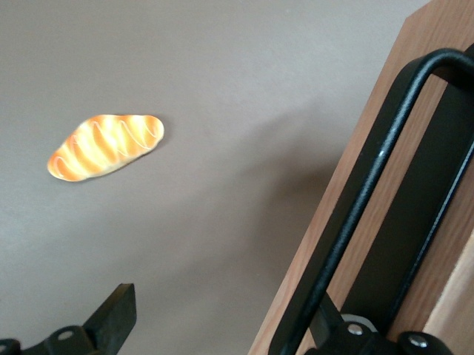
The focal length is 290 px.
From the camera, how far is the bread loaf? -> Somewhere near 0.312 meters.
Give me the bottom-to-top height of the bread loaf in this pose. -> Its top is 0.033 meters up.
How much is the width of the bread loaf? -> About 0.062 meters, judging by the image.
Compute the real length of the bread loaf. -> 0.129 meters.
